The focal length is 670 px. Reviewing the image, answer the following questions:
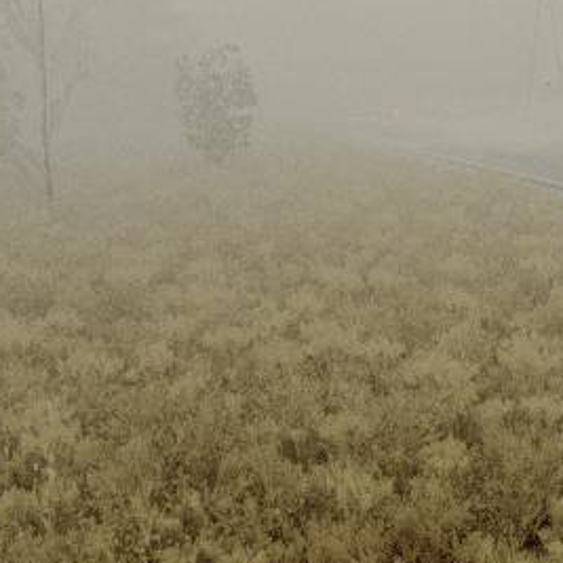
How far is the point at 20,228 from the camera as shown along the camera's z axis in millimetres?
16620

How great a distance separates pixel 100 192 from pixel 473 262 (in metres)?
14.3

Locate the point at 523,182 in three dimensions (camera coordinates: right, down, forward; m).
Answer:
(7.22, -2.94, 19.01)

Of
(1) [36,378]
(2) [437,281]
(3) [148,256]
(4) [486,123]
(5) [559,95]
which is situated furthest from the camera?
(4) [486,123]

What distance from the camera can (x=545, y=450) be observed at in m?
5.20

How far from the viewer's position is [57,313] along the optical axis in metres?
9.49

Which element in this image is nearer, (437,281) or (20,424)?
(20,424)

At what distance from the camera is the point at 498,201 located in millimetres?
15594

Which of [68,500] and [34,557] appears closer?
[34,557]

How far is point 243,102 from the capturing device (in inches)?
1095

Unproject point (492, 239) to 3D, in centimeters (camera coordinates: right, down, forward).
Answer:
(392, -79, 1211)

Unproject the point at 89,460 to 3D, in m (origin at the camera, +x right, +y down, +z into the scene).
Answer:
(-1.52, 1.41, 6.50)

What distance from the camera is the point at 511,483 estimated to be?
194 inches

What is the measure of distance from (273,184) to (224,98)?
8.88 meters

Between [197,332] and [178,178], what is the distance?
1700 centimetres

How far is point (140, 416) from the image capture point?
22.4ft

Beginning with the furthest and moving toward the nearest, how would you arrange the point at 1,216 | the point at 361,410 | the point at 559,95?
1. the point at 559,95
2. the point at 1,216
3. the point at 361,410

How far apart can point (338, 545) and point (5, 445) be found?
349cm

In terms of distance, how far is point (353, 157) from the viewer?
2612 centimetres

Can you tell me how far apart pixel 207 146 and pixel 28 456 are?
21.2 m

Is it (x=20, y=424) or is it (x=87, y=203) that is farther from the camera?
(x=87, y=203)
